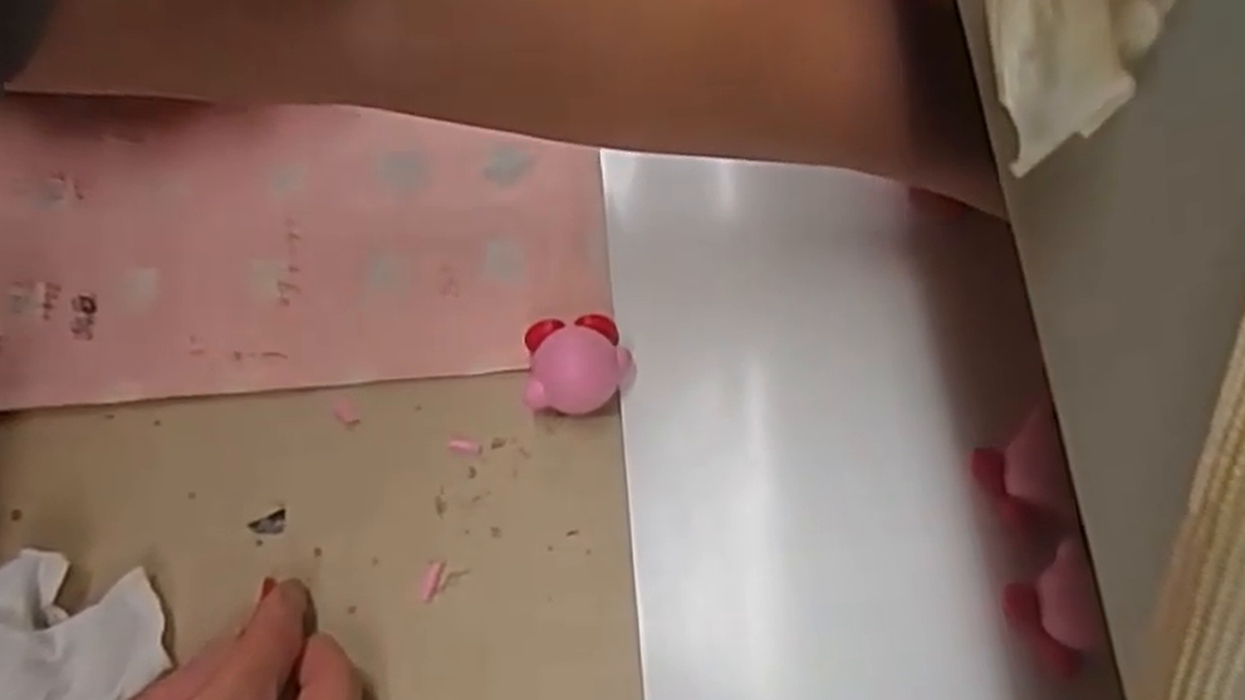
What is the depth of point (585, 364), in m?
0.329
